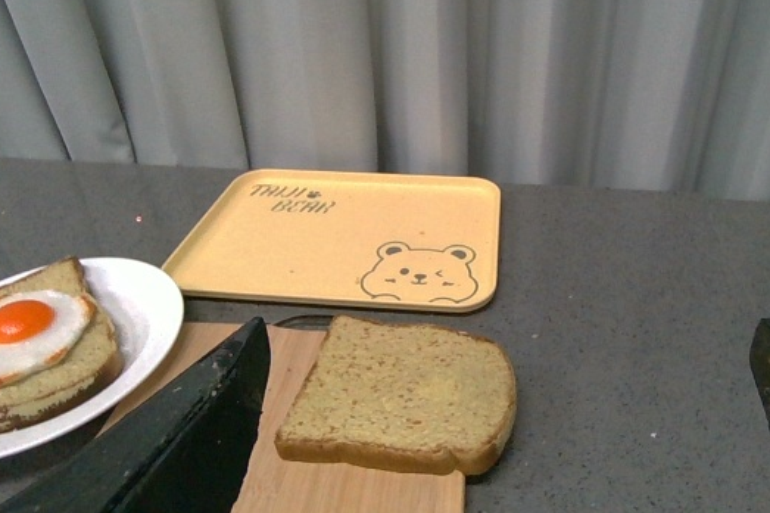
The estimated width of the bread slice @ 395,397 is 14.1 cm.
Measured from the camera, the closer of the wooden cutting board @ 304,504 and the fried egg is the wooden cutting board.
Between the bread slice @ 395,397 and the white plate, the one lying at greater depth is the white plate.
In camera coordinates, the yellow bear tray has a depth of 60.6 cm.
